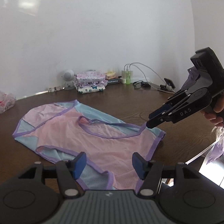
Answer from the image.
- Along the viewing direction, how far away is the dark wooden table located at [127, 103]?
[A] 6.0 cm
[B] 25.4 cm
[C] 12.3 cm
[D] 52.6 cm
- [D]
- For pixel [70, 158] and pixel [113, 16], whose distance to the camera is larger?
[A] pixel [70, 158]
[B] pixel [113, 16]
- [B]
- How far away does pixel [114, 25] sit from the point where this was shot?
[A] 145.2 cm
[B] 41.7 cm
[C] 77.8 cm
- [C]
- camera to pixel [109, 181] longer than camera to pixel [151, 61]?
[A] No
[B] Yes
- [A]
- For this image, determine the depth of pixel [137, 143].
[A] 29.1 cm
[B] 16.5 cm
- [A]
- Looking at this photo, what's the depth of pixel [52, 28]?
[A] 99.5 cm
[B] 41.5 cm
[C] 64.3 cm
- [C]
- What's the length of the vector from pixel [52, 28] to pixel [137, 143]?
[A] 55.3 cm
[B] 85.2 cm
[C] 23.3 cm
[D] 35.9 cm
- [B]
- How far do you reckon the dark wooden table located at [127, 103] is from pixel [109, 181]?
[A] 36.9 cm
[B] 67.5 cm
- [A]
